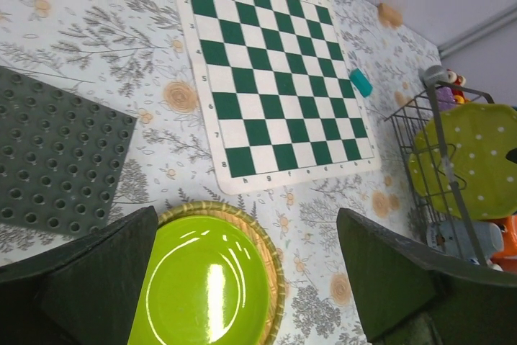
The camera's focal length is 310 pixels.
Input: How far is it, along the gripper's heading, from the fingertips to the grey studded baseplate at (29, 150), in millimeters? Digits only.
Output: 99
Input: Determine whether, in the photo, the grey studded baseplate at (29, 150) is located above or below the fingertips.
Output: above
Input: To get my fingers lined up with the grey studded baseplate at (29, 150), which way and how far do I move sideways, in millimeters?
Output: 181 to the left
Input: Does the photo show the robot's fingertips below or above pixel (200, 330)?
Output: above
